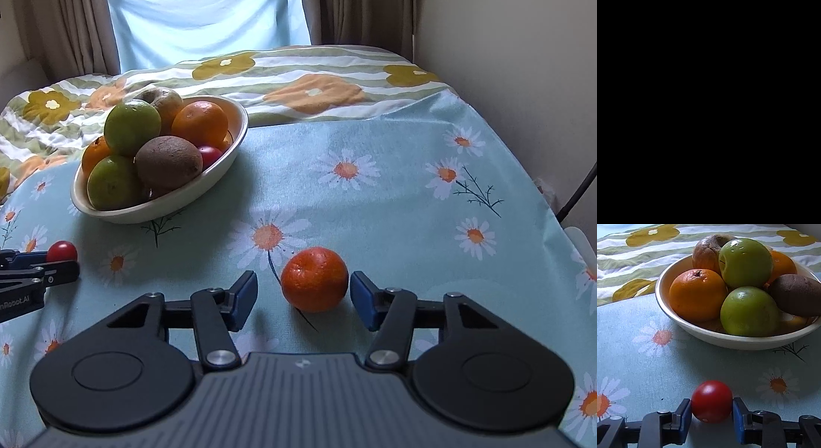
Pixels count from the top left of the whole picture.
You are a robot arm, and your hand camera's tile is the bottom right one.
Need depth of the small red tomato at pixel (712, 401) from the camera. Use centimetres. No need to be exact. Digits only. 14
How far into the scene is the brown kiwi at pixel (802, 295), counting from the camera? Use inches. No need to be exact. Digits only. 7
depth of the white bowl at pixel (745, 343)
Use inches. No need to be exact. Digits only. 7
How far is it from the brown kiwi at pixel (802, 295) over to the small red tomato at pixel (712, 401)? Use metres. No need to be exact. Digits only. 0.13
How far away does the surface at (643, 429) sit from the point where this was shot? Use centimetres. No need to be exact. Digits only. 8
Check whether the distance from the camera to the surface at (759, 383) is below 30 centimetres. yes
